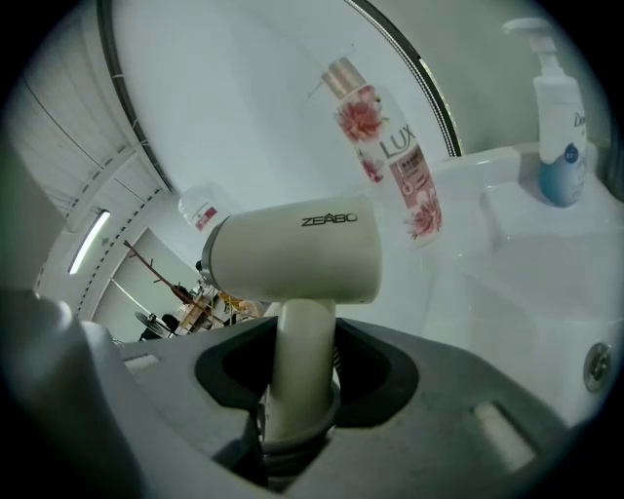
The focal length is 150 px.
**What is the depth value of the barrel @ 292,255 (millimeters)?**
79 millimeters

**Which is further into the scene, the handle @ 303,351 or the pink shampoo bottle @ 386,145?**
The pink shampoo bottle

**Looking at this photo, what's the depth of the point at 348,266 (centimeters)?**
7.3 centimeters

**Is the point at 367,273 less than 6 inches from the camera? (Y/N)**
Y

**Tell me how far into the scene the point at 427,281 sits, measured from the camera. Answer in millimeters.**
146 millimeters

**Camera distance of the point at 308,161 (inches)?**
11.7 inches

